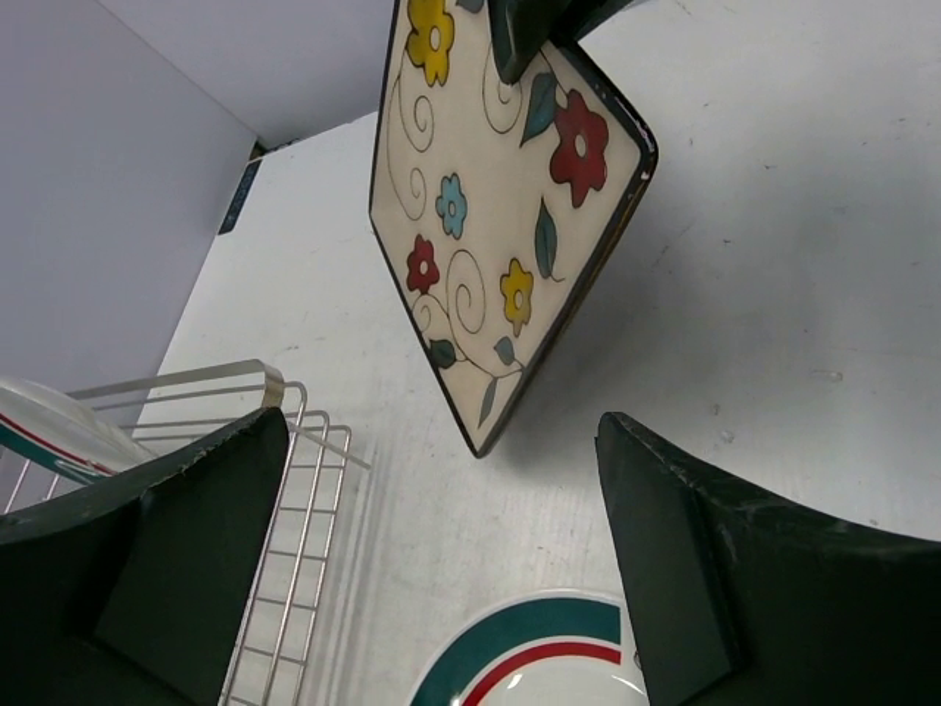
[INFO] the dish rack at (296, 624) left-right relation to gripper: Left
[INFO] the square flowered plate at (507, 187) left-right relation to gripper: Right
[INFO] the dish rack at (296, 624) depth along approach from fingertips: 1.0 inches
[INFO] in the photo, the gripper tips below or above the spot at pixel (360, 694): Above
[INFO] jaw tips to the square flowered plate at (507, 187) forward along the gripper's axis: 5.4 inches
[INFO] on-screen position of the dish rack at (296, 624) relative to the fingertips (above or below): Below
